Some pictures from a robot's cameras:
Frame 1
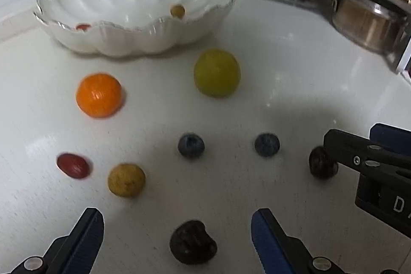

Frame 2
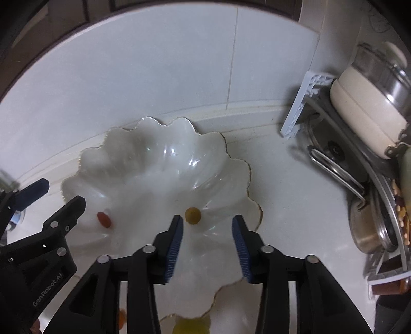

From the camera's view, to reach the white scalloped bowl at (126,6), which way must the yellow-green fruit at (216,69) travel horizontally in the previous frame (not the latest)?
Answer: left
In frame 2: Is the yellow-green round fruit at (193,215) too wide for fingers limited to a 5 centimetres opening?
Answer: nope
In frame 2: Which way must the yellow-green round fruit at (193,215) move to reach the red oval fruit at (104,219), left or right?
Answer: left
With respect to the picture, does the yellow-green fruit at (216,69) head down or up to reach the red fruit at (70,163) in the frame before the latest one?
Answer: down
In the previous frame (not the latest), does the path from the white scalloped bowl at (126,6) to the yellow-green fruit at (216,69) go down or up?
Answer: down
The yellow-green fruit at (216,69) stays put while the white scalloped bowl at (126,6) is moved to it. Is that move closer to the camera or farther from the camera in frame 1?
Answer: closer
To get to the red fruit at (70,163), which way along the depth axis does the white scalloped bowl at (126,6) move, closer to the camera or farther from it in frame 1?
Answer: closer
